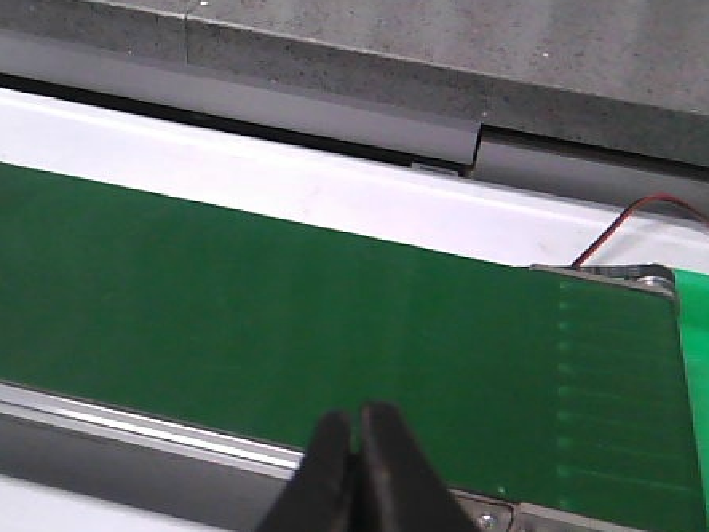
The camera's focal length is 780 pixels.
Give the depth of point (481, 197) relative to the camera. 59.8 centimeters
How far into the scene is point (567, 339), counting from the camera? 39.0 centimeters
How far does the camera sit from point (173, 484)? 35.5 centimeters
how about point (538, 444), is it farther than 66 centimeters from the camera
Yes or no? no
